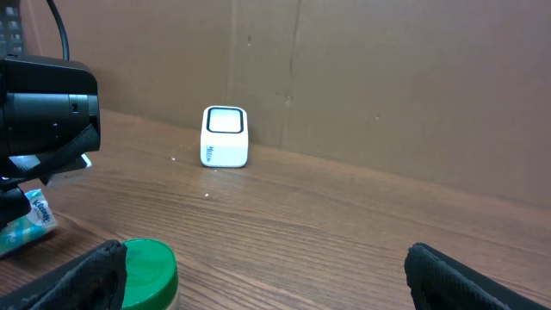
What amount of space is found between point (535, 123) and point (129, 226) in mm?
680

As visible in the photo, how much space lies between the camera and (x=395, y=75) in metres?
0.53

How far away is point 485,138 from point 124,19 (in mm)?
834

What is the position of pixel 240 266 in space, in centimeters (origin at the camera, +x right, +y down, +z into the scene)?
(-3.8, 13.3, 32.8)

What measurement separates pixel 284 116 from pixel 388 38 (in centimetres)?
25.7

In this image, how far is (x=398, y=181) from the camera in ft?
1.87

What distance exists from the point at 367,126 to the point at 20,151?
541 mm

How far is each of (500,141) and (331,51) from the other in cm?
35.7

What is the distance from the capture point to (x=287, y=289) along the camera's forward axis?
305 millimetres

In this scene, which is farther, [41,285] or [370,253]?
[370,253]

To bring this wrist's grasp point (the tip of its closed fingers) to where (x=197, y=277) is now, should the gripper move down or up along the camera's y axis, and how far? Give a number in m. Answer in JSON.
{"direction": "down", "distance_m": 0.102}

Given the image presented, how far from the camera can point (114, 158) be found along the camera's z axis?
0.53 meters

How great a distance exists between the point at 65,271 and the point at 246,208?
367 mm

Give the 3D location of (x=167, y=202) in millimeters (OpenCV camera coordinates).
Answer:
(-160, 74, 423)

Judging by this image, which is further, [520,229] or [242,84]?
[242,84]

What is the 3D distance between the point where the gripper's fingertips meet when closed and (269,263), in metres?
0.26

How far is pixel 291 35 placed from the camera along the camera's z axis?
565mm

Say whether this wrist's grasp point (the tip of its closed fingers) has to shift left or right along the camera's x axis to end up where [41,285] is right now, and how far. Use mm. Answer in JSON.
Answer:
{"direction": "left", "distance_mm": 53}

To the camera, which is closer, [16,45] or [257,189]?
[257,189]

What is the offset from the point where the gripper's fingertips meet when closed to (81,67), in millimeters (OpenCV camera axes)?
(-141, -98, 109)

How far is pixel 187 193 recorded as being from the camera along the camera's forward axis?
452 millimetres

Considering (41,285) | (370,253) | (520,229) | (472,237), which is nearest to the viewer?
(41,285)

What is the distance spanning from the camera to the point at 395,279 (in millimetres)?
334

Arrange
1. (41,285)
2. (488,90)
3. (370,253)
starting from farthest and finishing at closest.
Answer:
(488,90), (370,253), (41,285)

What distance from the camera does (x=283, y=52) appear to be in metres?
0.58

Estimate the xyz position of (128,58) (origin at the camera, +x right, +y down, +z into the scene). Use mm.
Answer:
(-372, -244, 714)

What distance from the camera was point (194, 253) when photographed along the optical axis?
337mm
